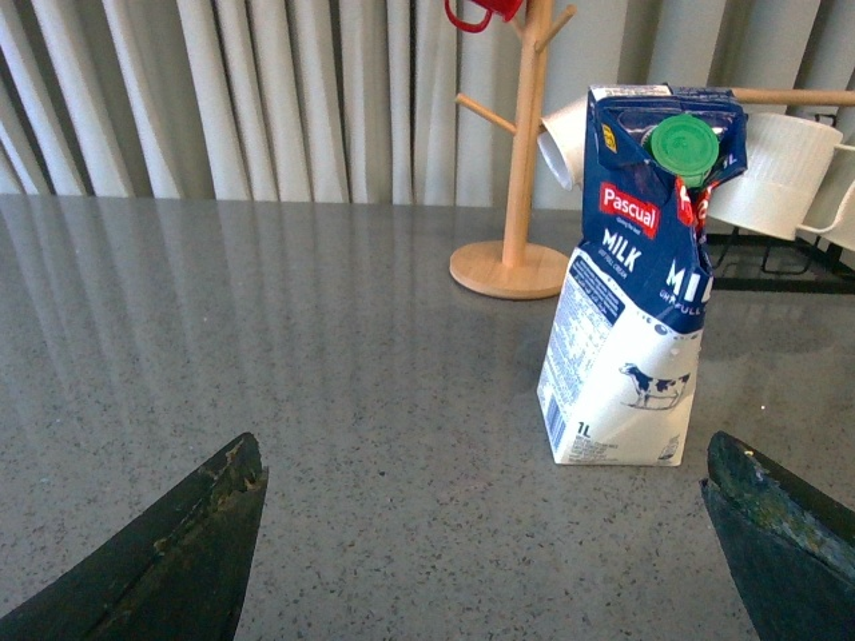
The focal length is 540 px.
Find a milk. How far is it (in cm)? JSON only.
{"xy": [641, 281], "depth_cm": 25.0}
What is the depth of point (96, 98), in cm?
68.8
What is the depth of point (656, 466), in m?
0.309
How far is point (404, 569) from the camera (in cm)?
24.4
